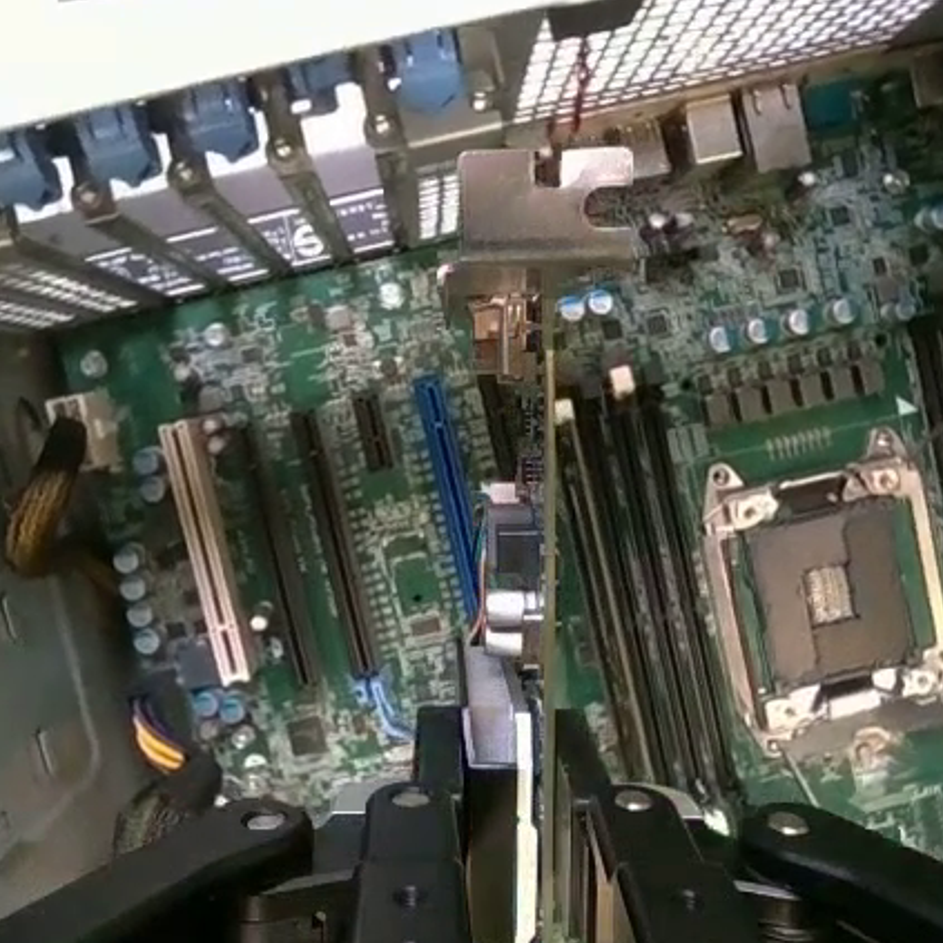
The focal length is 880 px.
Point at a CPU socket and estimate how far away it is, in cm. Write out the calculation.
Pixel: (832, 576)
Edges: (803, 477), (855, 715)
Span in pixels = √((855 − 803)² + (715 − 477)²) = 244 px
Actual span ≈ 8.0 cm
Depth = focal length × actual span ÷ span in pixels = 880 × 8.0 ÷ 244 = 28.9 cm
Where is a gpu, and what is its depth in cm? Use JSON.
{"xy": [542, 591], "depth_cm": 14.6}
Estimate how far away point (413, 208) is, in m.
0.23
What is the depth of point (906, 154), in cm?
28.5
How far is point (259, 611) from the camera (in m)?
0.29
